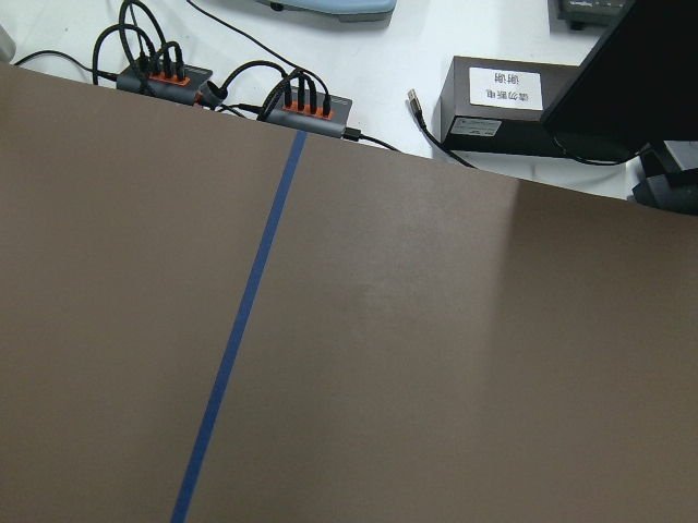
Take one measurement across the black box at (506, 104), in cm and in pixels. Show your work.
True span ≈ 10.1 cm
Opposite edges: (502, 153), (510, 61)
Apparent span = √((510 - 502)² + (153 - 61)²) = 92 px
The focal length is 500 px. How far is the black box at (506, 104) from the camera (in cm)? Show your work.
Depth = focal length × true span / apparent span = 500 × 10.1 / 92 = 54.9 cm
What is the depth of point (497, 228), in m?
0.461
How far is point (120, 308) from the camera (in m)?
0.420
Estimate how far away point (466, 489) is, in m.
0.387
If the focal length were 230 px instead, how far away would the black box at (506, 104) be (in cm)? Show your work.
Depth = focal length × true span / apparent span = 230 × 10.1 / 92 = 25.2 cm
